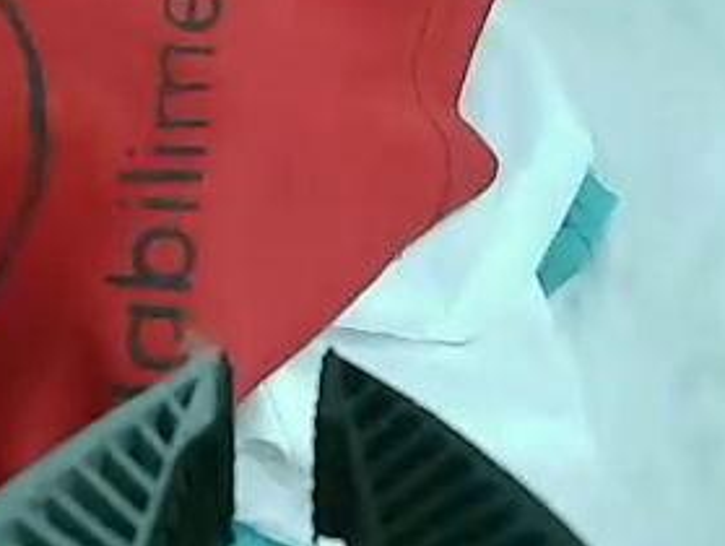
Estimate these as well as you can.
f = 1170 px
Which is nearer in depth, the red shirt at [118, 120] or the white shirt at [469, 305]? -> The red shirt.
How far would I have to move to get from the spot at [723, 172] to the white shirt at [469, 305] in a straight line, in millimeters? -> About 78 mm.
Determine the additional camera distance of the spot at [588, 48] over the spot at [401, 217]. (in millimeters) -> About 56 mm.
What distance separates the spot at [388, 50] from the camera, in millimeters? -> About 275 mm.
